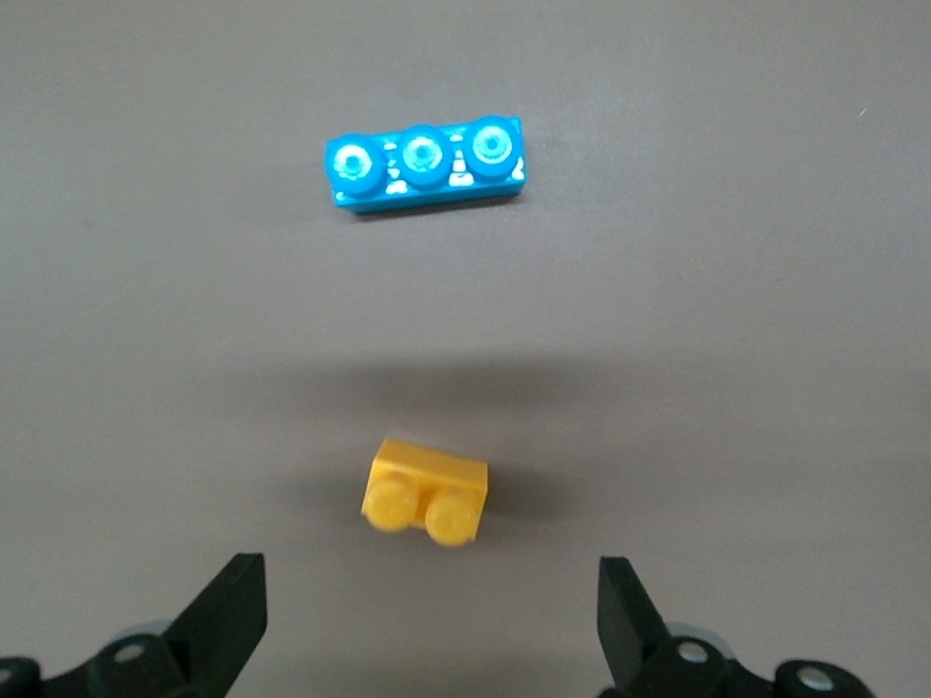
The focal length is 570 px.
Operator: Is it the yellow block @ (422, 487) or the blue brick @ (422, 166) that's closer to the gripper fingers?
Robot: yellow block
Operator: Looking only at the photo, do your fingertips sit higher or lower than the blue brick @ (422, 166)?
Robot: lower
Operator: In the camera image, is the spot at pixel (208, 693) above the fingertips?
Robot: no
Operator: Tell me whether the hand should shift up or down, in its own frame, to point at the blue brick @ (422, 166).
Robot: up
